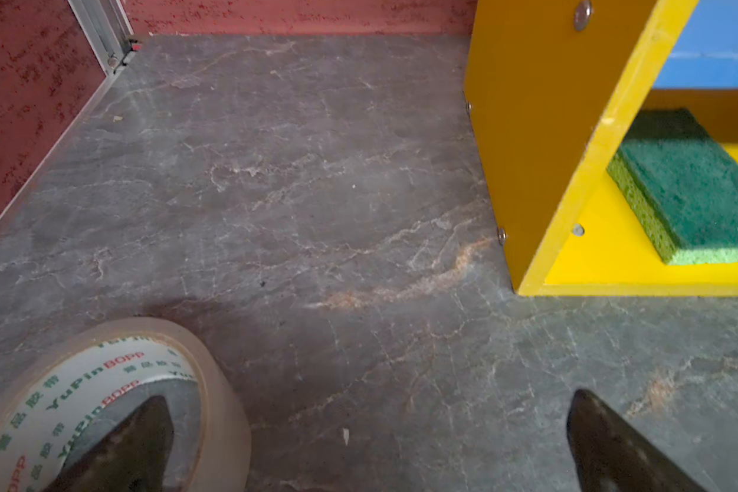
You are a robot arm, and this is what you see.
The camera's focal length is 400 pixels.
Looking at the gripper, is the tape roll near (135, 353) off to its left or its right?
left
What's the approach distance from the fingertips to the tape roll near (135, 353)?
approximately 0.071 meters
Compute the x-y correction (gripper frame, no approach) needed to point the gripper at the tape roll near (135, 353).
left: 0.105 meters / down: 0.057 meters
